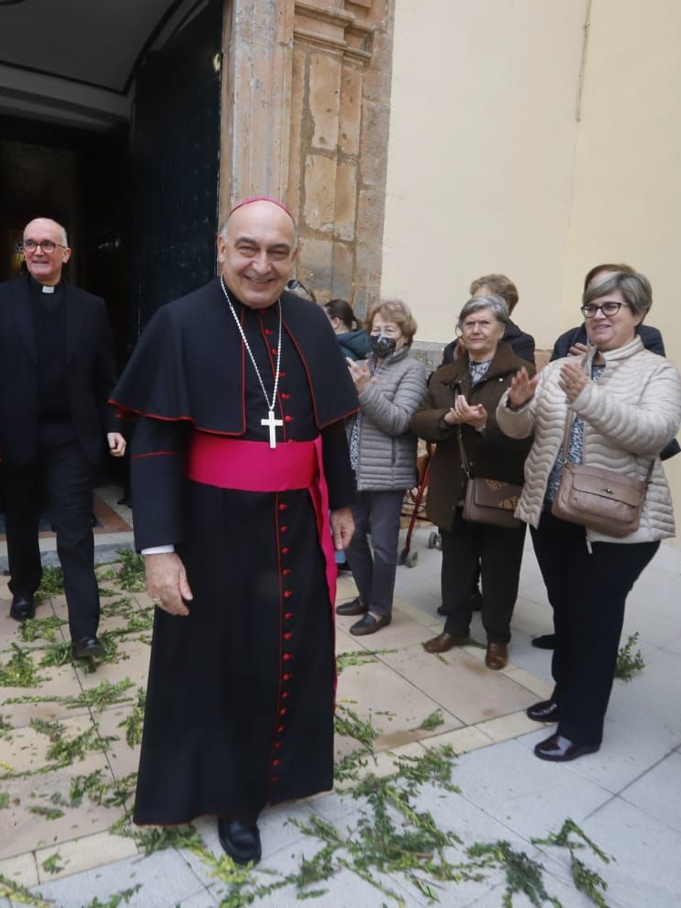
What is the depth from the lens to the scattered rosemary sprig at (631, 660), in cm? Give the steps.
Edges: (635, 632), (627, 682)
Real span across the view ≈ 26.6 cm
Span in pixels = √((635 - 627)² + (682 - 632)²) = 51 px
Focal length ≈ 710 px
Depth = focal length × real span / span in pixels = 710 × 26.6 / 51 = 370.3 cm
